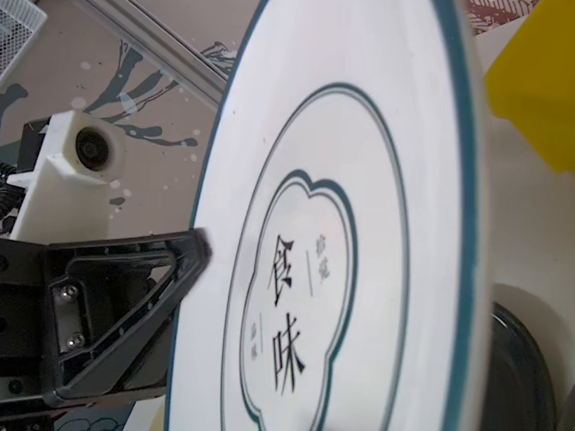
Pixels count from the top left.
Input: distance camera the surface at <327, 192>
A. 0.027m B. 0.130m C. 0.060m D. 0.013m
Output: B. 0.130m
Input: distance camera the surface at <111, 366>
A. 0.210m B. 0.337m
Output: A. 0.210m
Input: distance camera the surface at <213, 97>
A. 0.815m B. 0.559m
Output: A. 0.815m
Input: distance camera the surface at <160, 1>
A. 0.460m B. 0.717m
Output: B. 0.717m
